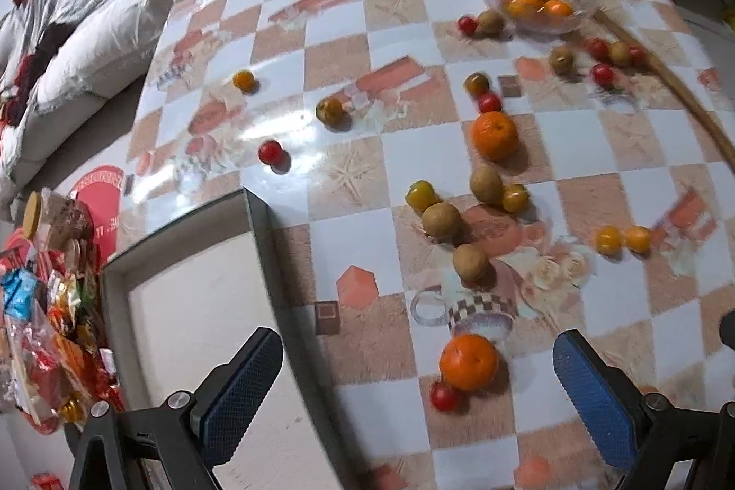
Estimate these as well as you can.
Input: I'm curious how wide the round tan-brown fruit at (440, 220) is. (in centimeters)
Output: 2.6 cm
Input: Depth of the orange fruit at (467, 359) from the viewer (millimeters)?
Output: 191 mm
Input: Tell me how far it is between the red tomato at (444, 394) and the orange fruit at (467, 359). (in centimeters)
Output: 3.4 cm
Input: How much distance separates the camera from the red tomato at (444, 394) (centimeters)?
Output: 20.0 cm
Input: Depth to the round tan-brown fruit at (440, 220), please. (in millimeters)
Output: 218 mm
